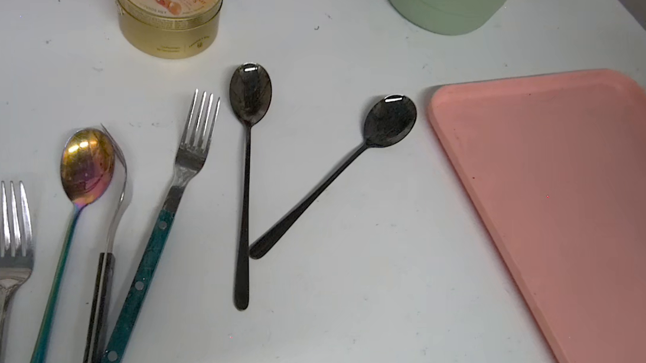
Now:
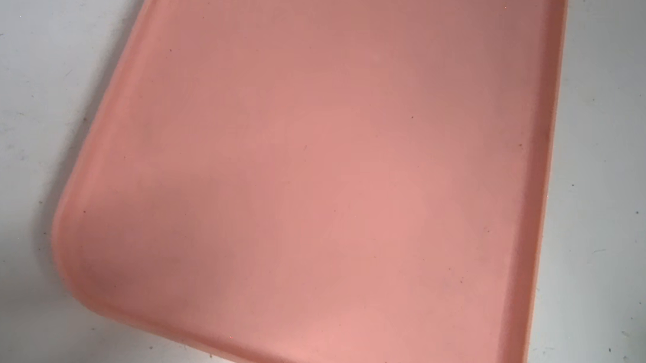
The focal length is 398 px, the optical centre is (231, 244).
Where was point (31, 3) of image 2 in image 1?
[294, 333]
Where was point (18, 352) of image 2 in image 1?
out of view
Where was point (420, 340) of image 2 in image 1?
out of view
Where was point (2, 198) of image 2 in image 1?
out of view
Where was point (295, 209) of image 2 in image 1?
out of view
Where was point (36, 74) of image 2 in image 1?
out of view
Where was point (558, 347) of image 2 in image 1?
out of view
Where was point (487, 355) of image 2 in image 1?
out of view
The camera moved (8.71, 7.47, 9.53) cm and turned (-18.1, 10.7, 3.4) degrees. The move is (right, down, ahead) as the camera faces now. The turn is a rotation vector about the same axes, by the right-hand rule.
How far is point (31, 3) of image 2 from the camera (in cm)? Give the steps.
In image 1: (294, 333)
Lens distortion: small, but non-square pixels can throw off triangulation
Depth by eye ≈ 18.9 cm
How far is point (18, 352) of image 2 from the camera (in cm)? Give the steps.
In image 1: out of view, so can't triangulate
Depth by eye ≈ 16.7 cm
